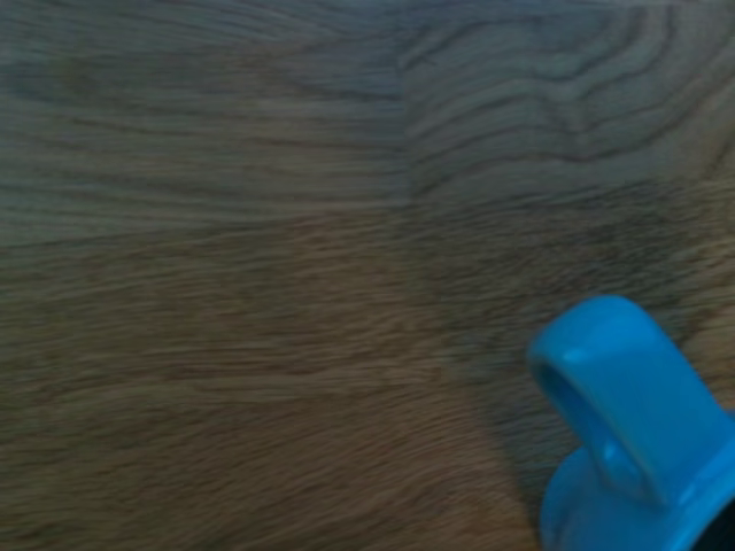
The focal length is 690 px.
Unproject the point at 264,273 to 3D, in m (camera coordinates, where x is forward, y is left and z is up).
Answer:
(0.193, 0.032, 0.002)

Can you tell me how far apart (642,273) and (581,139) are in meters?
0.043

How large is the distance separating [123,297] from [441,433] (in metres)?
0.096

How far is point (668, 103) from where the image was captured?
0.664 ft

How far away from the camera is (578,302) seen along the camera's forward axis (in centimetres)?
19.8

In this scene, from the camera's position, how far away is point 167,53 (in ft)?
0.637

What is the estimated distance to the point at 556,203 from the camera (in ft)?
0.652

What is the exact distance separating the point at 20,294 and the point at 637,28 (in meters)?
0.190

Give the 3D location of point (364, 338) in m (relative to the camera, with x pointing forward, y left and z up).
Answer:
(0.193, 0.004, -0.017)

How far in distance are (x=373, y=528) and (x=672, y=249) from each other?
0.381 feet

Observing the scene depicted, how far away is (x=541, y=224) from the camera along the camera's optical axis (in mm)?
198

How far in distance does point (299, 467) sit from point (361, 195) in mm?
78

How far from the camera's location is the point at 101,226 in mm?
191

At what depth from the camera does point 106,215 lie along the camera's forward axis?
19.1cm

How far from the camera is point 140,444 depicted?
0.617 ft

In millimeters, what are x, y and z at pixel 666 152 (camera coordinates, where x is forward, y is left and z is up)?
(202, -84, 37)

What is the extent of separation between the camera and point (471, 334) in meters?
0.195

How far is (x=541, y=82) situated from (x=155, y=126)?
110 millimetres
